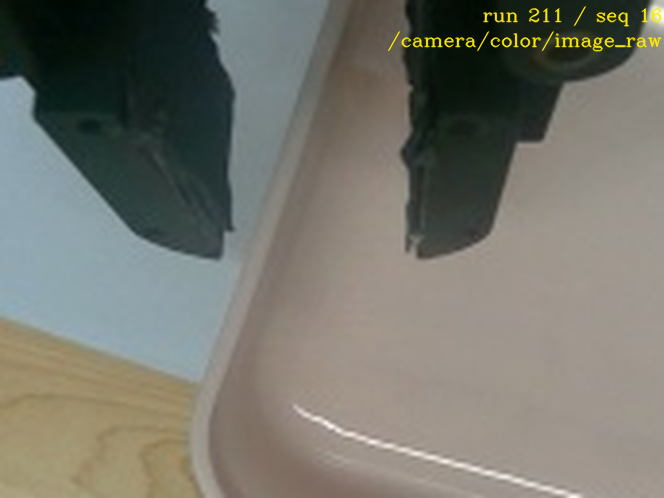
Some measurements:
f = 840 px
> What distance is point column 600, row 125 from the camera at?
159 mm
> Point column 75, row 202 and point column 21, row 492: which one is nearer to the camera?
point column 75, row 202
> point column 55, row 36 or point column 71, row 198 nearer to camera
point column 55, row 36
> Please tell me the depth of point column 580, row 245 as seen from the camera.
164 mm
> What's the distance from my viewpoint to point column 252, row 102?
204 mm
